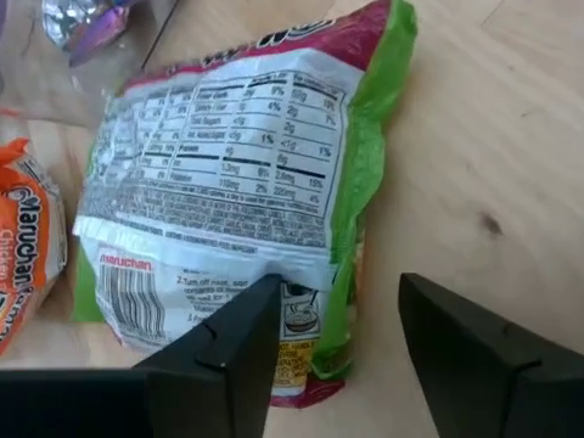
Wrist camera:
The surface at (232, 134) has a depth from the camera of 4 in.
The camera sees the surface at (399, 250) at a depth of 4 in.
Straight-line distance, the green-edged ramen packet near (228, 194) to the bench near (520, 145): 3 in.
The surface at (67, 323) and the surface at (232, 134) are 8 in apart.
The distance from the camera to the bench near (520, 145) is 4 in.
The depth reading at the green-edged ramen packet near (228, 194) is 4 in.
